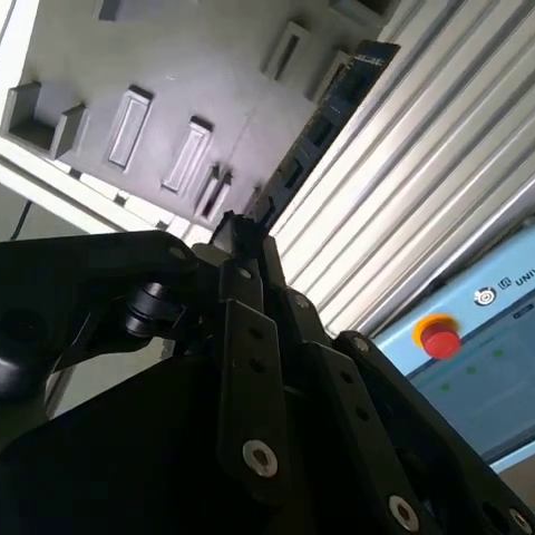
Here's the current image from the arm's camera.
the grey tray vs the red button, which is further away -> The red button
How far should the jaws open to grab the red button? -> 1 inch
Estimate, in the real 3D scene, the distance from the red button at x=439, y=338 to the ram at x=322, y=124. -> 11 inches
